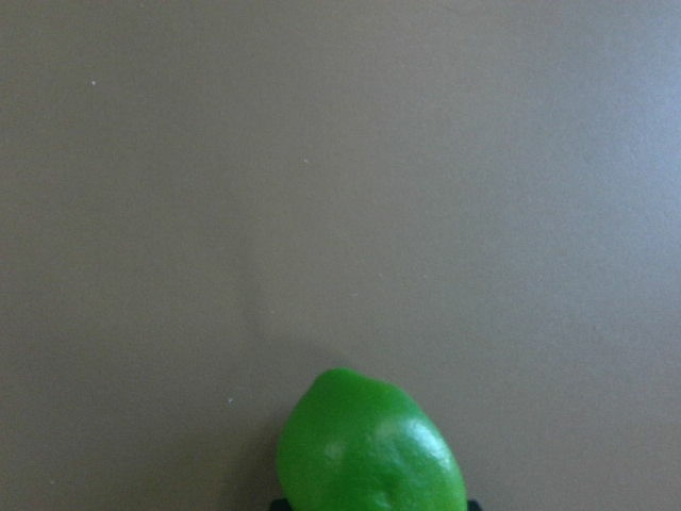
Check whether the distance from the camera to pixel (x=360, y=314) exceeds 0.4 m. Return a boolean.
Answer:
false
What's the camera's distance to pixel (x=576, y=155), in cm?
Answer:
20.7 cm
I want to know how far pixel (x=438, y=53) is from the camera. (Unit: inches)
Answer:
7.9 in
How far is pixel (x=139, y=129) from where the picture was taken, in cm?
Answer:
17.1 cm
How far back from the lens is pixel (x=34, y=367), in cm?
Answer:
15.4 cm
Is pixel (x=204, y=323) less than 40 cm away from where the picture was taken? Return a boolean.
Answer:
true
